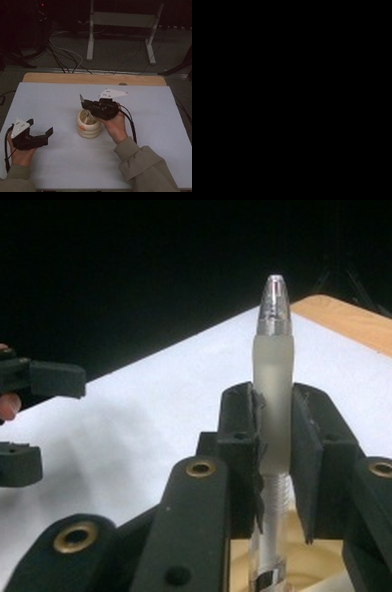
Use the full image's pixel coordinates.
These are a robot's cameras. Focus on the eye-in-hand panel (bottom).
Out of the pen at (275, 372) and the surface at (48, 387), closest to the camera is the pen at (275, 372).
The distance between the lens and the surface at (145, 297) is 81.5 cm.
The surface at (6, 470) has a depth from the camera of 19.2 cm.
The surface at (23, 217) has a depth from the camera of 64.6 cm.
